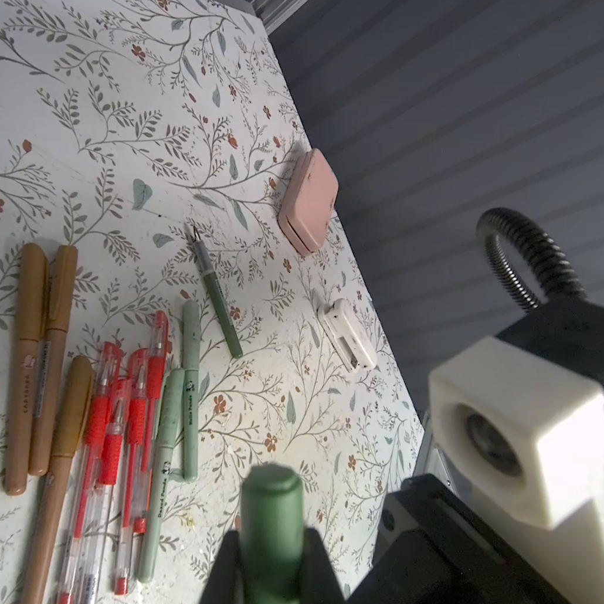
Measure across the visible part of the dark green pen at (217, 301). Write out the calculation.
Real span: about 12.7 cm
Endpoints: (191, 224), (237, 358)
Apparent span = sqrt((237 - 191)^2 + (358 - 224)^2) = 142 px
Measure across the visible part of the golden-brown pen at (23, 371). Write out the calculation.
Real span: about 13.6 cm
Endpoints: (13, 494), (35, 243)
Apparent span = sqrt((35 - 13)^2 + (494 - 243)^2) = 252 px
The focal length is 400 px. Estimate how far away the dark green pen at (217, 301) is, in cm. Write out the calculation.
Depth = focal length * real span / apparent span = 400 * 12.7 / 142 = 35.8 cm
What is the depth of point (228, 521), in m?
0.327
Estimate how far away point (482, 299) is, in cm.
65.0
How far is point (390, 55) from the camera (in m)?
0.590
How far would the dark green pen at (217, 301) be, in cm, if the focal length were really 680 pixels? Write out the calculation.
Depth = focal length * real span / apparent span = 680 * 12.7 / 142 = 60.8 cm
